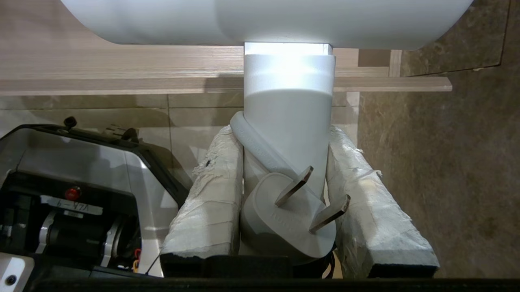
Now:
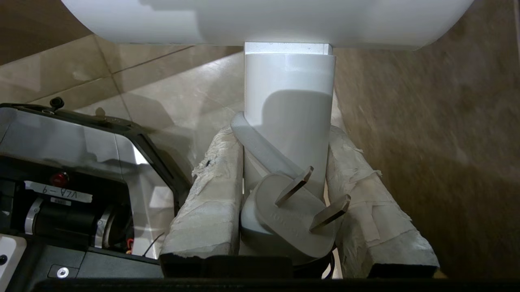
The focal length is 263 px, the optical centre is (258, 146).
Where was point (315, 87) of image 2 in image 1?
moved
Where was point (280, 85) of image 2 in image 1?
moved
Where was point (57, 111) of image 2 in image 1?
[71, 130]
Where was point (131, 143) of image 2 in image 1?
[139, 158]
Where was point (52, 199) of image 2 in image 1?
[65, 212]
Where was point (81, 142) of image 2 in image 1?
[93, 159]
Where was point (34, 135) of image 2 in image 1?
[50, 153]
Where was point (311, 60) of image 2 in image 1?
moved
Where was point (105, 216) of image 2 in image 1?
[114, 227]
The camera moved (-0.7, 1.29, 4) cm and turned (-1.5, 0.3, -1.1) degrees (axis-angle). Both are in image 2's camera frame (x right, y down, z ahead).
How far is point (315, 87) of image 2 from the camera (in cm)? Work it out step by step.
Match in image 1: it moved, so can't triangulate
Depth by eye ≈ 10.1 cm
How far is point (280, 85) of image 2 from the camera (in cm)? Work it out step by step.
Match in image 1: it moved, so can't triangulate
Depth by eye ≈ 9.9 cm
